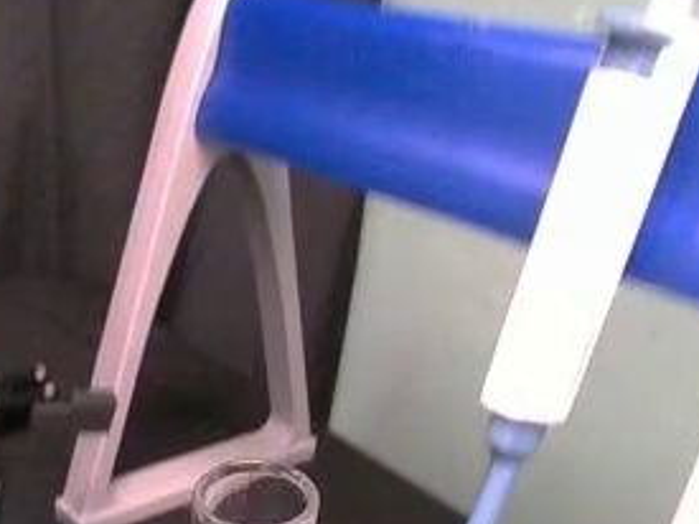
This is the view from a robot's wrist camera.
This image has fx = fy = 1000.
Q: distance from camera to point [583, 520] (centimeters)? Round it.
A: The z-distance from the camera to point [583, 520] is 91 centimeters.
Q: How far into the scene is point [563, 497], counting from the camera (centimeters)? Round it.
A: The depth of point [563, 497] is 92 centimeters.
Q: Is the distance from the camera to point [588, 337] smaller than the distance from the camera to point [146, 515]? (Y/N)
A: Y
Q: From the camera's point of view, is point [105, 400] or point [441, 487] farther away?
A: For point [441, 487] versus point [105, 400], the deeper object is point [441, 487].
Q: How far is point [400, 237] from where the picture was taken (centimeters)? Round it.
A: The depth of point [400, 237] is 98 centimeters.
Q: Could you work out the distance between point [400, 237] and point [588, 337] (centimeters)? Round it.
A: The real-world distance between point [400, 237] and point [588, 337] is approximately 67 centimeters.
